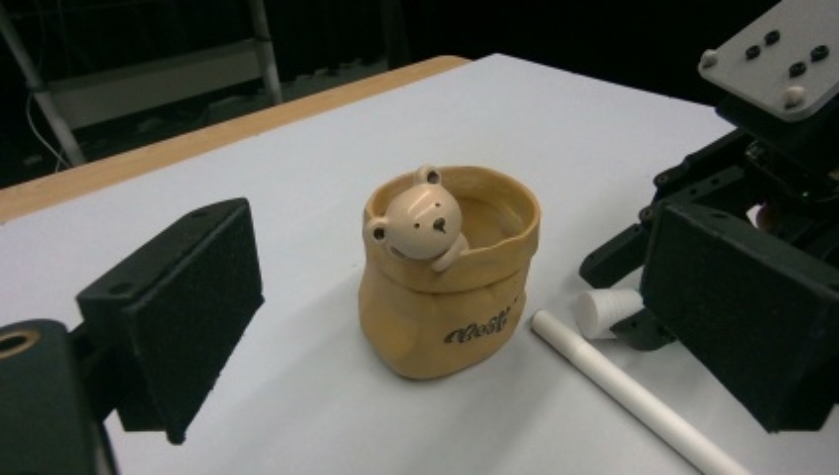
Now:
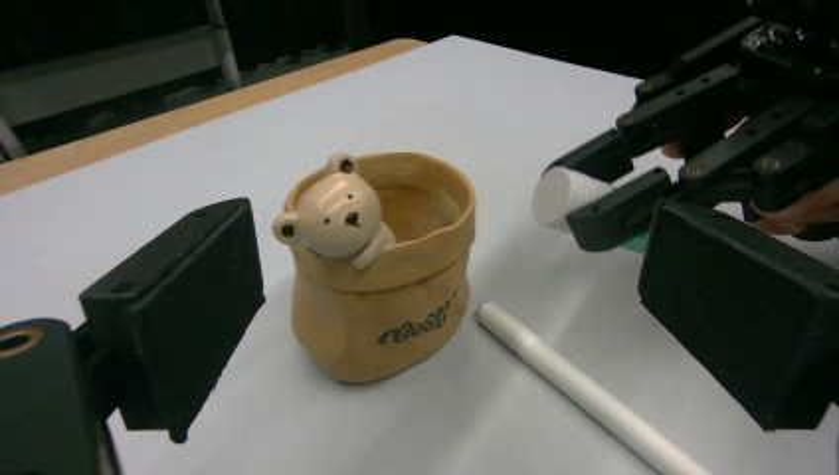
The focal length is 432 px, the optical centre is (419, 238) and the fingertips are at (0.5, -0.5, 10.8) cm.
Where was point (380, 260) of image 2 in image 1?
[456, 264]
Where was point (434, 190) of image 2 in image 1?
[497, 203]
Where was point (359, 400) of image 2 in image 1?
[419, 396]
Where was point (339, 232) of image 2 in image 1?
[425, 236]
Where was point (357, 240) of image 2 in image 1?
[439, 244]
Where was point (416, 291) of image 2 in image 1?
[483, 295]
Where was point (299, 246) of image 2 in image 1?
[382, 247]
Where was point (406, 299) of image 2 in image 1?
[474, 302]
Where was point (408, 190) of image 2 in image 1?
[470, 201]
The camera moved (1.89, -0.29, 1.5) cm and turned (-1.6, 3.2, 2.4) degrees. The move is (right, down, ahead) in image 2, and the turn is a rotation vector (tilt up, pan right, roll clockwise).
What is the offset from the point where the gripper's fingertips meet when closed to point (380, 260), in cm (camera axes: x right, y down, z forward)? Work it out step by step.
In image 1: (456, 264)
Lens distortion: small
With the camera's turn undone = (456, 264) rotated by (1.6, -3.2, -2.4) degrees = (433, 251)
Shift in x = 433 − 380 = 53 px
Pixels from centre = 433 − 419 = 14 px
Depth = (focal length × move right − pixels from centre × move ahead) / shift = (432 × 1.89 − 14 × 1.5) / 53 = (816.48 − 21) / 53 = 795.48 / 53 = 15.0 cm
Right of the camera = (x − centre x) × depth / focal length = (380 − 419) × 15.0 / 432 = -1.4 cm
Down from the camera = (y − centre y) × depth / focal length = (260 − 238) × 15.0 / 432 = 0.8 cm
Offset = (right, down, depth) − fingertips = (-1.4, 0.8, 15.0) − (0.5, -0.5, 10.8) = (-1.9, 1.3, 4.2) cm
Is that point where the fingertips would close? no
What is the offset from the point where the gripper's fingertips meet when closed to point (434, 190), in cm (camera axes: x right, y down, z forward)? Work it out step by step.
In image 1: (497, 203)
Lens distortion: small
With the camera's turn undone = (497, 203) rotated by (1.6, -3.2, -2.4) degrees = (471, 188)
Shift in x = 471 − 434 = 37 px
Pixels from centre = 471 − 419 = 52 px
Depth = (focal length × move right − pixels from centre × move ahead) / shift = (432 × 1.89 − 52 × 1.5) / 37 = (816.48 − 78) / 37 = 738.48 / 37 = 20.0 cm
Right of the camera = (x − centre x) × depth / focal length = (434 − 419) × 20.0 / 432 = 0.7 cm
Down from the camera = (y − centre y) × depth / focal length = (190 − 238) × 20.0 / 432 = -2.2 cm
Offset = (right, down, depth) − fingertips = (0.7, -2.2, 20.0) − (0.5, -0.5, 10.8) = (0.2, -1.7, 9.2) cm
Is that point where the fingertips would close? no
